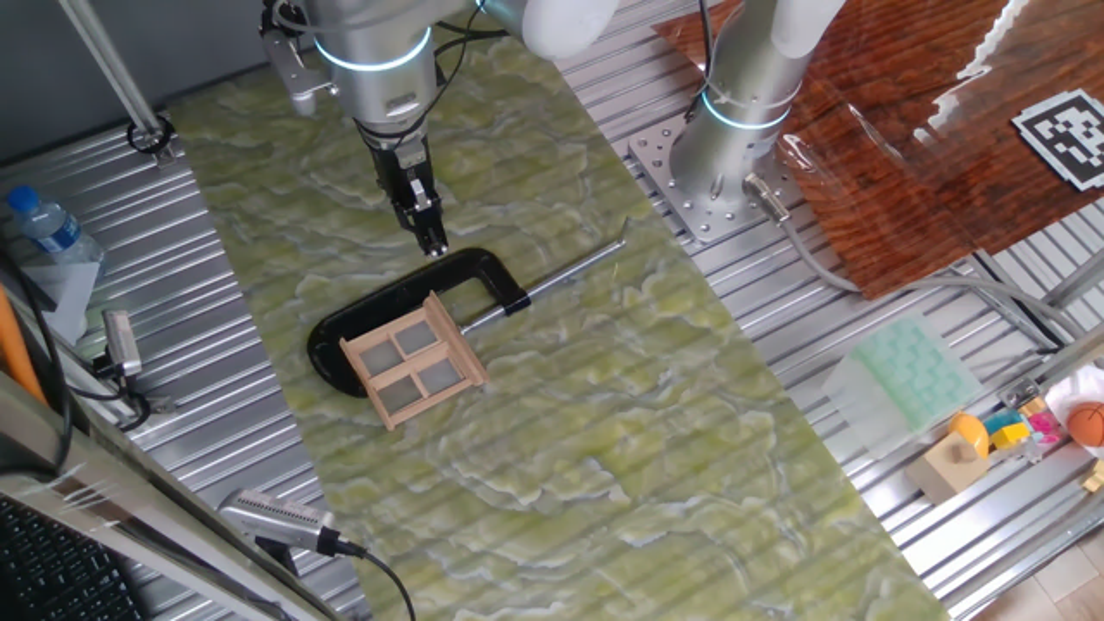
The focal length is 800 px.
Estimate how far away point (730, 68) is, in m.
1.019
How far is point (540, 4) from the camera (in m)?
0.609
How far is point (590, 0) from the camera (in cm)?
62.5
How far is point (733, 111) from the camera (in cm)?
106.8
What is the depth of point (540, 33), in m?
0.625
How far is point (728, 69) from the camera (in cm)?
102.4
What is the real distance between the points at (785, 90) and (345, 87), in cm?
59.0
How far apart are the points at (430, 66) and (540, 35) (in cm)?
14.4
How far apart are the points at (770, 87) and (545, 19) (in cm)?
49.5
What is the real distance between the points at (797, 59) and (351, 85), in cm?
56.9
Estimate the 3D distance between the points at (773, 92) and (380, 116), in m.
0.542
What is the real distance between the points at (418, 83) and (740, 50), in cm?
46.3
